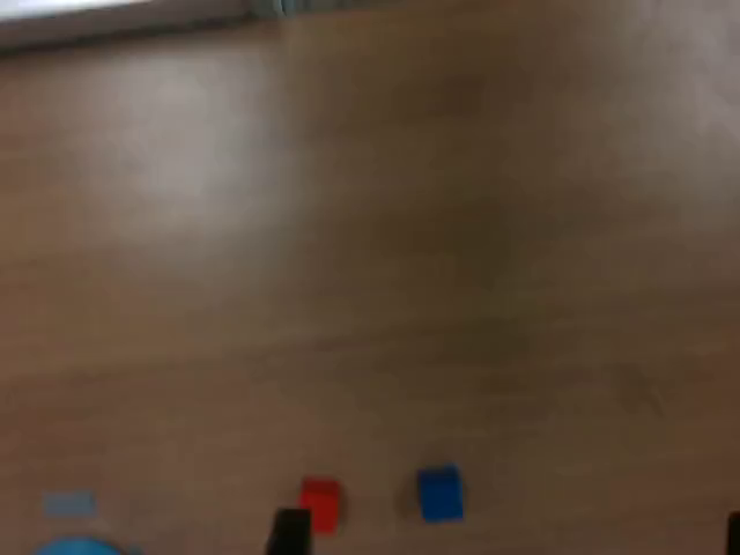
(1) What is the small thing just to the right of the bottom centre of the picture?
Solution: It is a blue cube.
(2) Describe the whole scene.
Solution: A brown wooden surface fills most of the view, with light reflecting off its upper left part. A few small items sit near the bottom edge, including brightly coloured cubes, a flat greyish-blue piece and part of a rounded bright blue object. Dark gripper parts show at the bottom and at the lower right edge.
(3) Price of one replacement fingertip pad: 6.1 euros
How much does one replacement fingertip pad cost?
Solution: One replacement fingertip pad costs 6.1 euros.
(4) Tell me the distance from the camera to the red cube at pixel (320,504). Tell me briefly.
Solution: The camera is 17.5in from the red cube at pixel (320,504).
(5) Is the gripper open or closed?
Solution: The gripper looks open, with its dark fingers far apart near the bottom of the picture.
